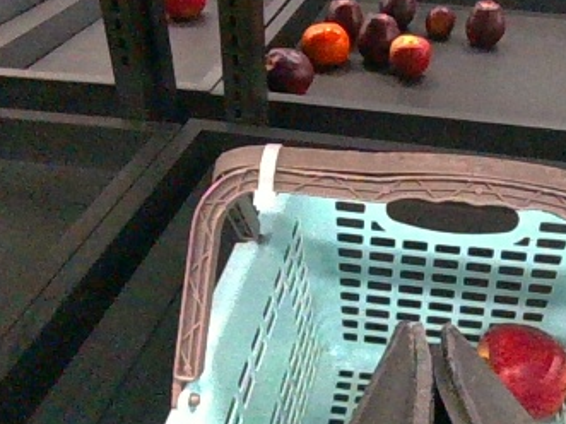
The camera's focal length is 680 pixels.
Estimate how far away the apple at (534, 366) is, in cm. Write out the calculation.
Actual span ~ 7.8 cm
Edge pixels: (498, 325), (565, 401)
Apparent span = sqrt((565 - 498)**2 + (401 - 325)**2) = 101 px
Distance from the camera = focal length * actual span / apparent span = 680 * 7.8 / 101 = 52.5 cm
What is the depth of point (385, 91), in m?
1.151
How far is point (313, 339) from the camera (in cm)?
59.7
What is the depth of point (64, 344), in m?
0.599
